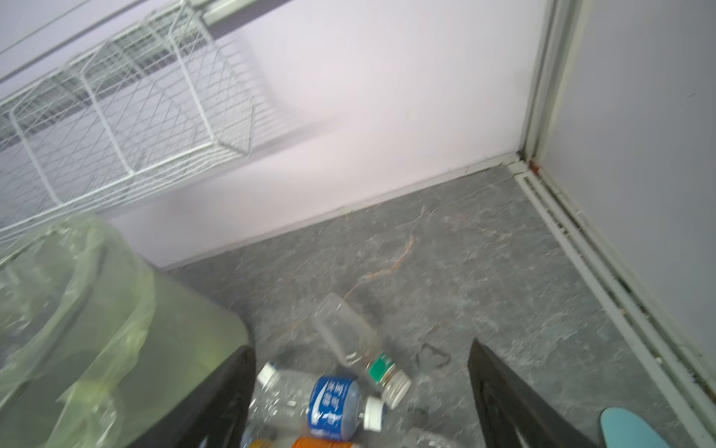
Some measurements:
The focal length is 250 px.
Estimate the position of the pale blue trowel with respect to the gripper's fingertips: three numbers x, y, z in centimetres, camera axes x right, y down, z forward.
27.9, 16.2, 16.8
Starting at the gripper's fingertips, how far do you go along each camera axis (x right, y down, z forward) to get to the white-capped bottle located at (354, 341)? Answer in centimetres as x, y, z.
-0.9, 11.5, 25.8
